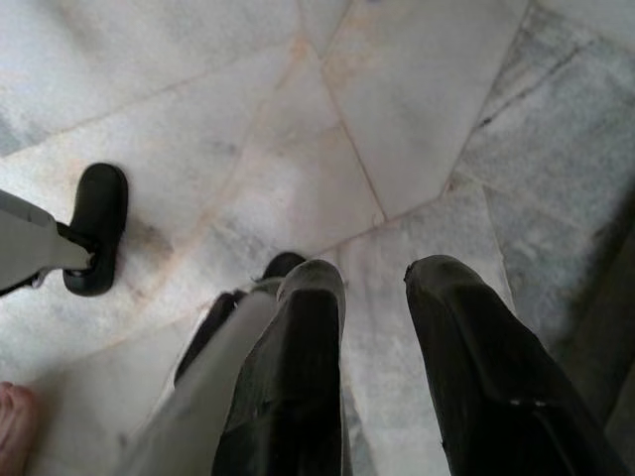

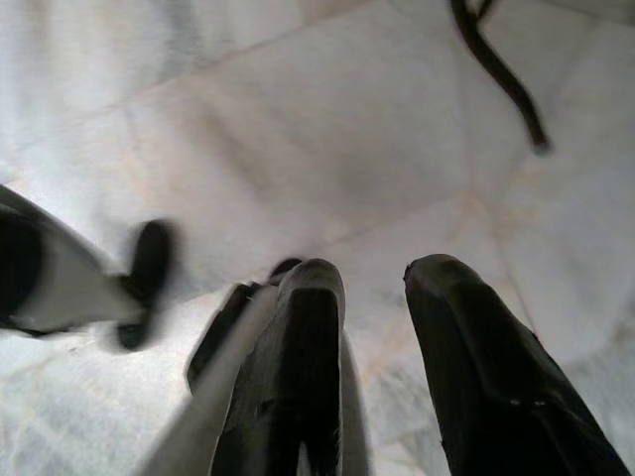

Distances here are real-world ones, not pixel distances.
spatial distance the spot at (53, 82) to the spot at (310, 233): 45.1 centimeters
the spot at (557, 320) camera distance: 62.4 centimeters
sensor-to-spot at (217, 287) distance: 61.2 centimeters
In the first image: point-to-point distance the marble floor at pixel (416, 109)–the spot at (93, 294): 56.8 centimeters
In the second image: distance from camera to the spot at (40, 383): 62.2 centimeters
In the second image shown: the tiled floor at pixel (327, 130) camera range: 61.0 centimeters
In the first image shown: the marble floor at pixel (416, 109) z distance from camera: 61.4 centimeters
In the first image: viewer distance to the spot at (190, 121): 60.0 centimeters
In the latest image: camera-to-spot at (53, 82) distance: 60.0 centimeters
